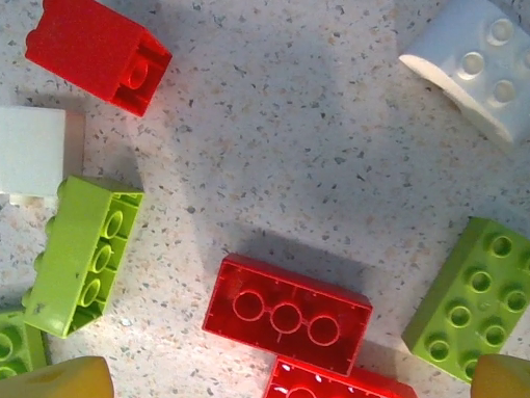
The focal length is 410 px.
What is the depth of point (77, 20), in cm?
15.2
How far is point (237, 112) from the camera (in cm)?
18.2
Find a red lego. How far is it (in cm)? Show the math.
Location: (81, 41)
Endpoints: (78, 85), (117, 12)
Size in pixels = sqrt((117 - 78)^2 + (85 - 12)^2) = 83 px
True size ≈ 3.1 cm
Depth = focal length * true size / size in pixels = 410 * 3.1 / 83 = 15.3 cm
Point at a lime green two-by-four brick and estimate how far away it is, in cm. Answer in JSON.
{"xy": [3, 347], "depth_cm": 18.8}
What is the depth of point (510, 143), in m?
0.17
